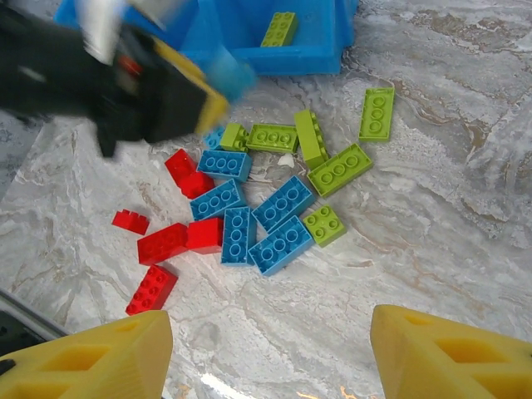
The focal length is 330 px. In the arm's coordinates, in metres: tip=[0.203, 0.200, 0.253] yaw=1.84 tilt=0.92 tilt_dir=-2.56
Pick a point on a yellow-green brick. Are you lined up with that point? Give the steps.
Yellow-green brick: pixel (280, 28)
Going straight down, the gripper lands at: (370, 335)
Offset right in the image ≈ -0.058 m
Offset up in the image ≈ 0.385 m
Image right, in the arm's axes = (cos(yaw), sin(yaw)) = (cos(1.84), sin(1.84)) = (-0.266, 0.964)
Image up, in the arm's axes = (-sin(yaw), cos(yaw)) = (-0.964, -0.266)
Move = offset right · image right + offset up · image up = -0.058 · (-0.266, 0.964) + 0.385 · (-0.964, -0.266) = (-0.356, -0.158) m
New position = tip + move = (0.203, 0.200) + (-0.356, -0.158) = (-0.153, 0.042) m
Distance to move = √((-0.356)² + (-0.158)²) = 0.389 m
Lined up (within 0.02 m)? 0.389 ≥ 0.02, so no
